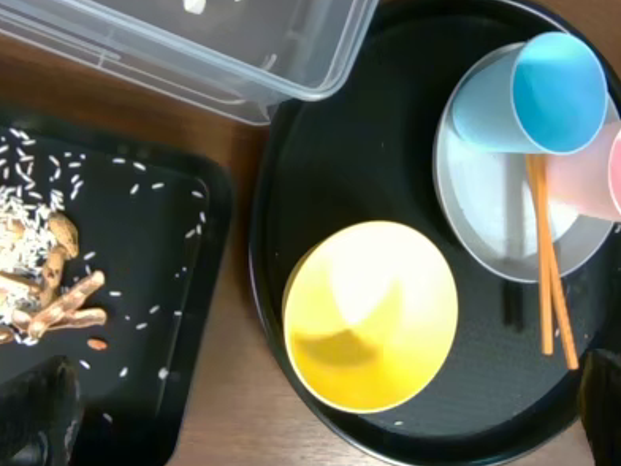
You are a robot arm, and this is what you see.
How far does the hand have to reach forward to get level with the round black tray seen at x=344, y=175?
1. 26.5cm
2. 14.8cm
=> 1
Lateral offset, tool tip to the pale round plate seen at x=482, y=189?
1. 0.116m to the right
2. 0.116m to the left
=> 1
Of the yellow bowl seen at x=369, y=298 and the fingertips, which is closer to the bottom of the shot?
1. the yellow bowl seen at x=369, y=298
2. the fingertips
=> 2
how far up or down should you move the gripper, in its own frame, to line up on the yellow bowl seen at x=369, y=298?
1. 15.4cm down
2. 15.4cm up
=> 1
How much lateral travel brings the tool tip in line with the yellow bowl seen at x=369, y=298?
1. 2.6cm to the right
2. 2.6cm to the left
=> 1
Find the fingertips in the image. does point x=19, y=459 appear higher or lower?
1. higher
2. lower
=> 2
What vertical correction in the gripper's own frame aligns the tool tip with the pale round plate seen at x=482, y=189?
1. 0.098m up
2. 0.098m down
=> 2
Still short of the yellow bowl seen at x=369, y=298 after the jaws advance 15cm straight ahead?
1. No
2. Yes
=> 2
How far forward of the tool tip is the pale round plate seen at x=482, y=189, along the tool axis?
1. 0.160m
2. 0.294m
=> 2
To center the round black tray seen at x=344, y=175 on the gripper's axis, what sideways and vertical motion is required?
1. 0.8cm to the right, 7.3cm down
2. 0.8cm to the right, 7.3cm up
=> 1
